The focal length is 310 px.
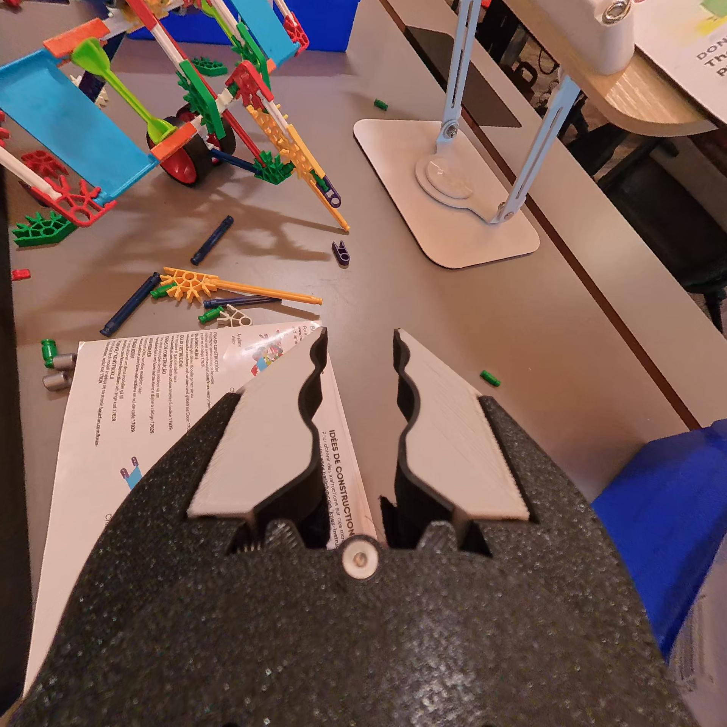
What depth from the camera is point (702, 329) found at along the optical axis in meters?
0.38

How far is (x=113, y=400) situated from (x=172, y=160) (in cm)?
19.6

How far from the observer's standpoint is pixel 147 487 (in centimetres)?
6.6

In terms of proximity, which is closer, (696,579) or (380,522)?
(696,579)

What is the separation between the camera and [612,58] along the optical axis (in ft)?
0.55

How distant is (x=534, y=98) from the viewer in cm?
216.0

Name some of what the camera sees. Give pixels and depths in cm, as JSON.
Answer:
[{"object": "model", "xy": [78, 118], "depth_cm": 16.0}, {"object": "rod", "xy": [261, 291], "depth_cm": 22.8}, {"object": "white printed booklet", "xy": [157, 393], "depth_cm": 17.6}]

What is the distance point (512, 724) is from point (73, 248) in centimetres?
31.0

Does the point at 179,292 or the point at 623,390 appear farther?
the point at 623,390

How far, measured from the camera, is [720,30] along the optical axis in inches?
5.95

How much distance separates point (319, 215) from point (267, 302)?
0.11 meters

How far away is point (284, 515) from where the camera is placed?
0.07 meters

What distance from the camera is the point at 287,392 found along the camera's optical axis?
0.09 m

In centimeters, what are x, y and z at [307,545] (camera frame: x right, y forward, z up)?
(-3.1, 16.9, -10.1)

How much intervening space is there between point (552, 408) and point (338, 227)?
10.07 inches

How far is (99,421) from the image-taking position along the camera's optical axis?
0.16m

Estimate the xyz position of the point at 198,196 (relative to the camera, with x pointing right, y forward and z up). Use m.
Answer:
(-0.141, 0.261, 0.143)

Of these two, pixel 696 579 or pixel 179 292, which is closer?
pixel 696 579
